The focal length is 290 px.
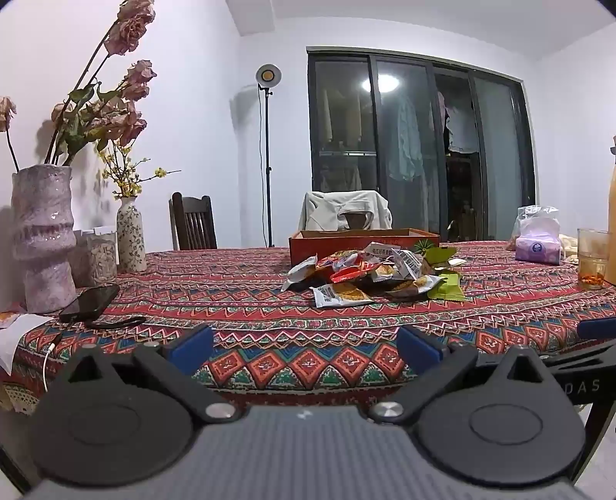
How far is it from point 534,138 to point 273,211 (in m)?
2.774

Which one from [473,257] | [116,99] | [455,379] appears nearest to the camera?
[455,379]

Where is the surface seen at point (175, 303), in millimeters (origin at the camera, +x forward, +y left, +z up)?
(402, 197, -71)

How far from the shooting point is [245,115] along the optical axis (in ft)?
6.939

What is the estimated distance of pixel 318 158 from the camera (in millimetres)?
2299

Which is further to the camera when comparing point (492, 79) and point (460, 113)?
point (460, 113)

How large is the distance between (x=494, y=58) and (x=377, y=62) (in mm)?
1332

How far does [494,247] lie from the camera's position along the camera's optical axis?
829mm

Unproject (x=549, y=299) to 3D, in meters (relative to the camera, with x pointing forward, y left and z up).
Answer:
(0.318, -0.373, -0.065)

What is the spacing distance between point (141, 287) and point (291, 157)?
6.340ft

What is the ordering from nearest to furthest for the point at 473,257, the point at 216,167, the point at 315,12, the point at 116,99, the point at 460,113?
the point at 116,99
the point at 473,257
the point at 216,167
the point at 315,12
the point at 460,113

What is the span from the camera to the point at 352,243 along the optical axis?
0.587m

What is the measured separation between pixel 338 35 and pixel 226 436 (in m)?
2.818

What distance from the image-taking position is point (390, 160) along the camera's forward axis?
2701 millimetres

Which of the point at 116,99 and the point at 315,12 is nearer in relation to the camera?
the point at 116,99

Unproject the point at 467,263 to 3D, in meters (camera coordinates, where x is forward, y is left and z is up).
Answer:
(0.608, -0.384, -0.016)

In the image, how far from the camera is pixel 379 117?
7.360 ft

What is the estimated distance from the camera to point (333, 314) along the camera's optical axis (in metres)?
0.352

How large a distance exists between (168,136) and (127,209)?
0.597 metres

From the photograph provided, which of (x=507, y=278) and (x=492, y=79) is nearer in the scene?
(x=507, y=278)

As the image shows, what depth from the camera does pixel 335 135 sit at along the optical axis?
8.118ft

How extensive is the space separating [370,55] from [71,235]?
2.667m

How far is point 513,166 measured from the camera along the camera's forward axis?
223.4cm
